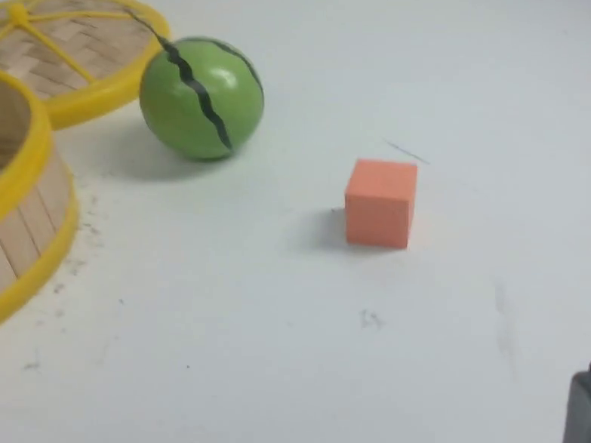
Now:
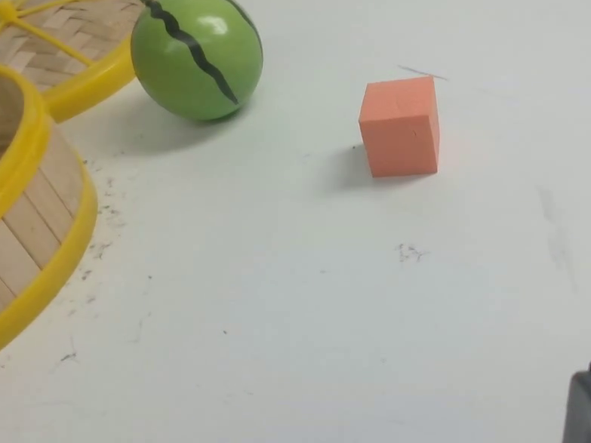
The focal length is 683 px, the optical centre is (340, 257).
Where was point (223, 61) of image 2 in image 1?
[226, 111]
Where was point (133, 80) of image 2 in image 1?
[132, 106]
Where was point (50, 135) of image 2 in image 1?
[49, 155]
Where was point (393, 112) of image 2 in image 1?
[376, 190]
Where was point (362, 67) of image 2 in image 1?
[351, 135]
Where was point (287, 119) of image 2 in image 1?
[274, 171]
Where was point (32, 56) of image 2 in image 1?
[36, 62]
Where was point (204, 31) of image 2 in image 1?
[214, 82]
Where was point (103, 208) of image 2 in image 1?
[83, 225]
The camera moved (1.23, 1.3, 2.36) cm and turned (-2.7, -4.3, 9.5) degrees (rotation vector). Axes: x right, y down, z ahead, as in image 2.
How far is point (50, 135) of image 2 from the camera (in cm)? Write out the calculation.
In image 1: (49, 155)
Lens distortion: small
With the camera's turn undone = (49, 155) rotated by (2.7, 4.3, -9.5) degrees = (91, 170)
Shift in x = 91 - 50 = 41 px
Pixels from centre = 91 - 340 = -249 px
Depth = (focal length * move right - pixels from centre * move ahead) / shift = (683 * 1.23 - (-249) * 2.36) / 41 = (840.09 - (-587.64)) / 41 = 1427.73 / 41 = 34.8 cm
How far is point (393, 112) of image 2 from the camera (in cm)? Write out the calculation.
In image 1: (376, 190)
Lens distortion: small
With the camera's turn undone = (376, 190) rotated by (2.7, 4.3, -9.5) degrees = (413, 148)
Shift in y = 148 - 112 = 36 px
Pixels from centre = 148 - 257 = -109 px
Depth = (focal length * move down - pixels from centre * move ahead) / shift = (683 * 1.3 - (-109) * 2.36) / 36 = (887.9 - (-257.24)) / 36 = 1145.14 / 36 = 31.8 cm
